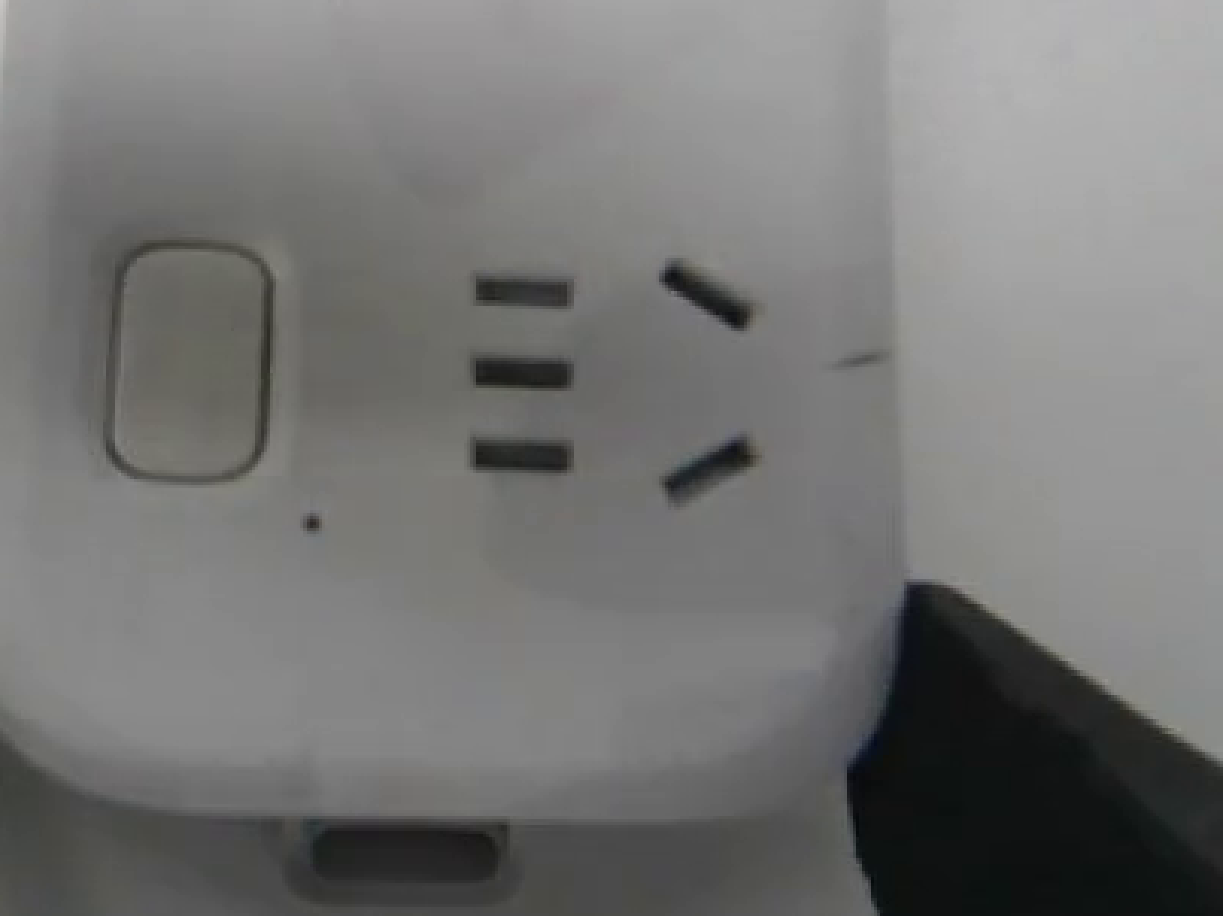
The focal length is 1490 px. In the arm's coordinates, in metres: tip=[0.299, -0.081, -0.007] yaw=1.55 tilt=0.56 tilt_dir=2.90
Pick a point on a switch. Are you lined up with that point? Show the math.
Switch: at (195, 304)
Where the gripper would land: (442, 758)
Error right in the picture ~ -0.021 m
Error up in the picture ~ 0.034 m
Picture right, in the arm's axes = (cos(yaw), sin(yaw)) = (cos(1.55), sin(1.55)) = (0.021, 1.000)
Picture up, in the arm's axes = (-sin(yaw), cos(yaw)) = (-1.000, 0.021)
Move = error right * picture right + error up * picture up = -0.021 * (0.021, 1.000) + 0.034 * (-1.000, 0.021) = (-0.034, -0.020) m
Goal = tip + move = (0.299, -0.081) + (-0.034, -0.020) = (0.265, -0.101) m
Length of the move = sqrt((-0.034)**2 + (-0.020)**2) = 0.039 m
Lined up (within 0.02 m)? 0.039 >= 0.02, so no
